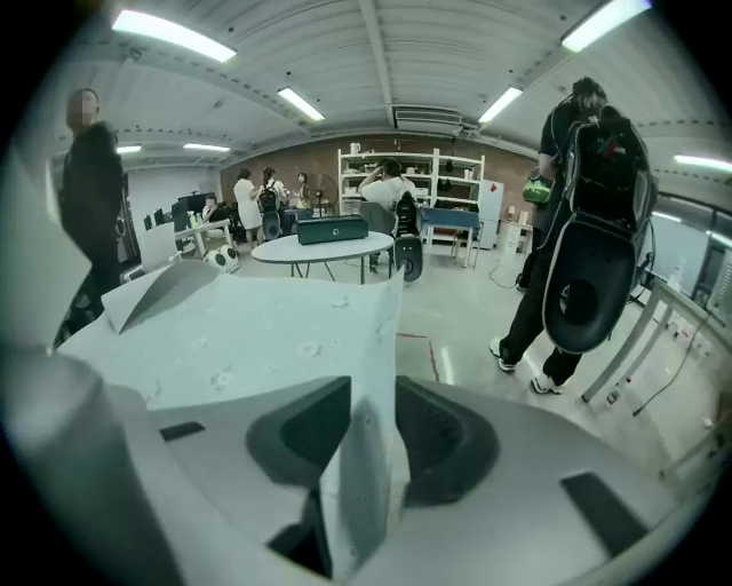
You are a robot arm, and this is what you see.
- What's the distance from my viewpoint to the spot at [407, 292]? Reply in plain English.
- 1.74 metres from the camera.
- What's the distance from my viewpoint to the spot at [453, 184]? Reply in plain English.
- 3.20 metres from the camera.
- What's the distance from my viewpoint to the spot at [347, 169]? Reply in plain English.
- 3.37 metres from the camera.
- What's the distance from my viewpoint to the spot at [413, 338]? Reply in plain English.
- 1.18 metres from the camera.
- What's the distance from my viewpoint to the spot at [475, 155]? Reply in plain English.
- 2.94 metres from the camera.
- What's the distance from my viewpoint to the spot at [370, 185]? Reply in plain English.
- 1.50 metres from the camera.
- So how far away from us is the spot at [370, 153] in this picture? Reply in plain English.
- Roughly 2.97 metres.
- How far is the spot at [347, 169] from the spot at [453, 184]? Reply in plain English.
- Roughly 2.37 metres in a straight line.
